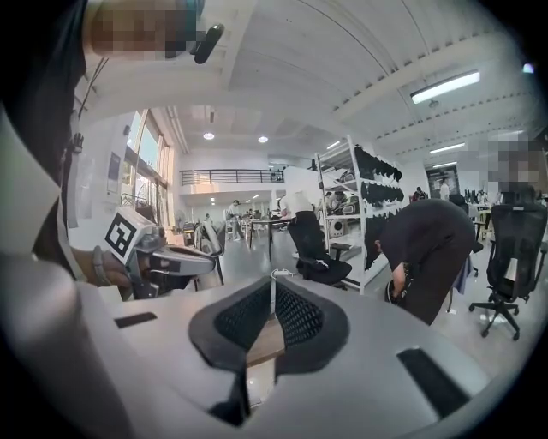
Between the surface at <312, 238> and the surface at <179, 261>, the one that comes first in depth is the surface at <179, 261>.
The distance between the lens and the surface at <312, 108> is 6 ft.
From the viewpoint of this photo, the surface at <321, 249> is 5 ft away.
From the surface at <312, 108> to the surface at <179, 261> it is 8 ft.
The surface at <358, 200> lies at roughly 5 ft from the camera.
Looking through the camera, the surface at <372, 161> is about 5 ft away.
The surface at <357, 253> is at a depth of 7 ft.
